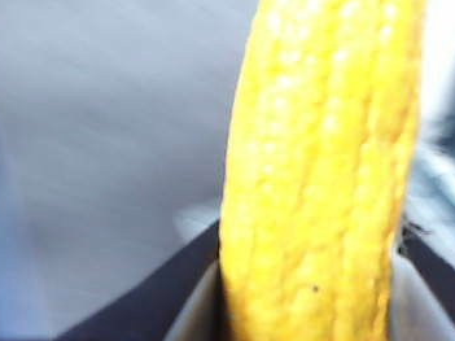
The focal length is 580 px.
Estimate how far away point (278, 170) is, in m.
0.099
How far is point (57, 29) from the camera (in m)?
0.550
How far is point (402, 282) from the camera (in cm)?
10.8
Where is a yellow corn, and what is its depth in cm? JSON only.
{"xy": [324, 151], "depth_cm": 9.9}
